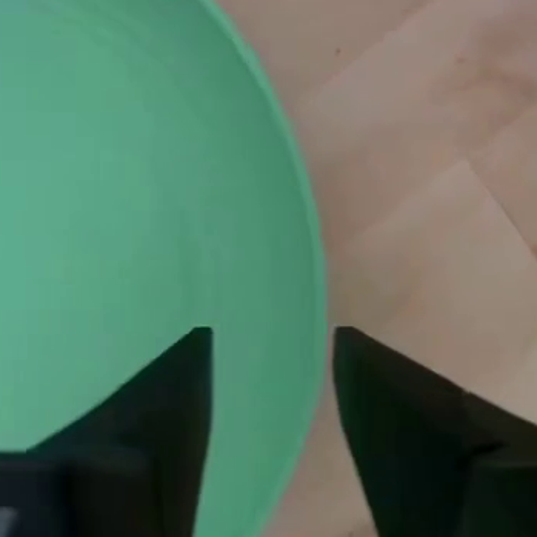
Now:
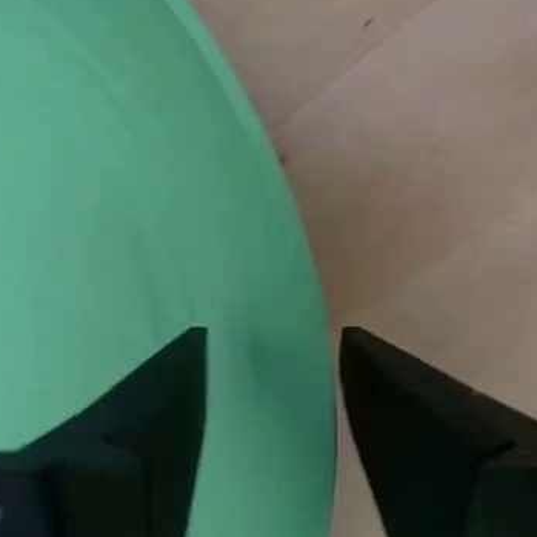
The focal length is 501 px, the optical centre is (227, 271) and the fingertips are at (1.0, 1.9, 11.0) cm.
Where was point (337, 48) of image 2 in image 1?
[318, 66]
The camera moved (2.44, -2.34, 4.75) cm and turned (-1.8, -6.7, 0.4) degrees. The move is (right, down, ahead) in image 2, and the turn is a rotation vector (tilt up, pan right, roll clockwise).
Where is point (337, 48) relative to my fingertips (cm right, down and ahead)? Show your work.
Same point in image 1: (318, 66)
Lens distortion: small
With the camera's turn undone = (318, 66) rotated by (1.8, 6.7, -0.4) degrees = (380, 40)
Disparity in x = 380 - 337 = 43 px
Pixels from centre = 380 - 227 = 153 px
Depth = (focal length · move right - pixels from centre · move ahead) / disparity = (501 · 2.44 - 153 · 4.75) / 43 = (1222.44 - 726.75) / 43 = 495.69 / 43 = 11.5 cm
Right of the camera = (x - centre x) · depth / focal length = (337 - 227) · 11.5 / 501 = 2.5 cm
Down from the camera = (y - centre y) · depth / focal length = (48 - 271) · 11.5 / 501 = -5.1 cm
Offset = (right, down, depth) - fingertips = (2.5, -5.1, 11.5) - (1.0, 1.9, 11.0) = (1.5, -7.0, 0.5) cm
Is that point where the fingertips would close? no
